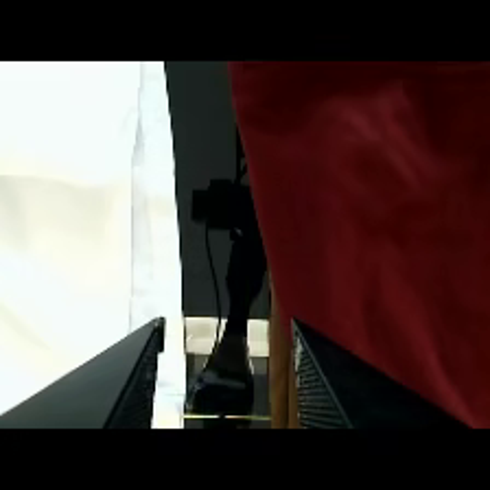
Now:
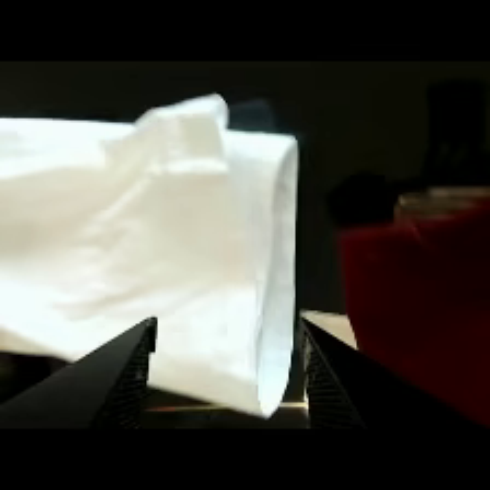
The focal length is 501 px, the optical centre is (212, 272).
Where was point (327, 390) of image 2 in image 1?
on the gripper
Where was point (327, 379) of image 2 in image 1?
on the gripper
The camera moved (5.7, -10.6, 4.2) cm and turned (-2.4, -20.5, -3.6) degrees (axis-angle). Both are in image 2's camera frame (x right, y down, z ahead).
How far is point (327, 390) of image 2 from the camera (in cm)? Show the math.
Same point in image 1: it moves with the camera, so can't triangulate
Depth by eye: about 13.6 cm
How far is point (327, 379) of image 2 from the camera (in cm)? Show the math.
Same point in image 1: it moves with the camera, so can't triangulate
Depth by eye: about 13.5 cm
